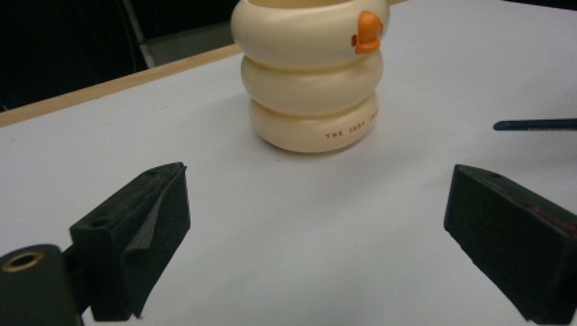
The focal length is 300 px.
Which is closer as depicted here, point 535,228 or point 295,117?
point 535,228

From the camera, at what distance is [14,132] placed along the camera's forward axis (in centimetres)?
27.9

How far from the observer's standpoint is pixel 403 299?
0.447 ft

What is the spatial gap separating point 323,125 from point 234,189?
0.073 m

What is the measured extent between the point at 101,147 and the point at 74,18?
1.371 meters

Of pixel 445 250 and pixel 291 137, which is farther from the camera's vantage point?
pixel 291 137

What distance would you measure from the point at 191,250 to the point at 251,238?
3.4 cm

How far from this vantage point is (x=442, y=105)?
256 millimetres

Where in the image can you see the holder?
[309,82]

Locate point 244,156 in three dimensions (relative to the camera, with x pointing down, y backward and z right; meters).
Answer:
(-0.005, -0.225, -0.034)

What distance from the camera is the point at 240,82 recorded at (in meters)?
0.323

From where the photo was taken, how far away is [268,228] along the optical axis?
0.172m

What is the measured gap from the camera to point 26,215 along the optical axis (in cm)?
19.6

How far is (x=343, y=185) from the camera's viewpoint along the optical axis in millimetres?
194

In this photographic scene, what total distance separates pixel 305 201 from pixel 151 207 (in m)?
0.121

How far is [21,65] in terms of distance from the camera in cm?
126.4

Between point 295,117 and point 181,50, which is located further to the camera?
point 181,50

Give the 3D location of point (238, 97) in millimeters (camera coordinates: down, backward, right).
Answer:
(-67, -298, -50)
